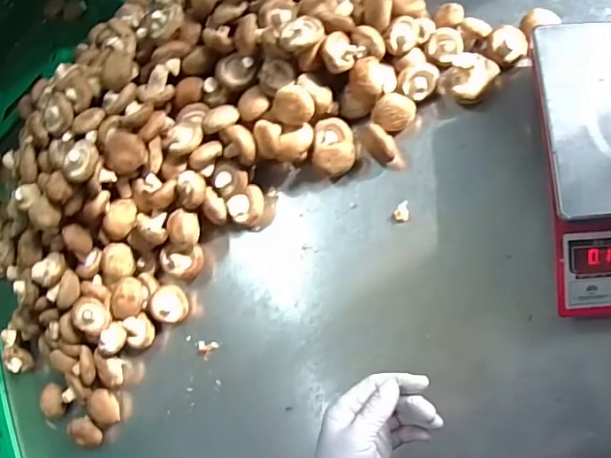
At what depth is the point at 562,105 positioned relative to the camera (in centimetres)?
47.4

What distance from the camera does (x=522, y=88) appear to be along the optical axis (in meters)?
0.611

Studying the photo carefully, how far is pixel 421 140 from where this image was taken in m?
0.637

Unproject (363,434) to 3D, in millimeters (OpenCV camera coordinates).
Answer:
(43, 167, 421)

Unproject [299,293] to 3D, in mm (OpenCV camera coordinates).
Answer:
(-8, 77, 651)

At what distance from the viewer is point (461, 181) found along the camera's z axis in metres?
0.604

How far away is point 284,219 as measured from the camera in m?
0.683

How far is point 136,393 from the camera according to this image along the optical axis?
2.314ft

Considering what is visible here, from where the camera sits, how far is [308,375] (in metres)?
0.615

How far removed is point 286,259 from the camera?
67.0 centimetres

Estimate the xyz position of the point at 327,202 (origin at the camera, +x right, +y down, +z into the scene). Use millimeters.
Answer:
(26, -32, 670)

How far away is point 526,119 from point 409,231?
191mm

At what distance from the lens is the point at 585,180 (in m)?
0.450
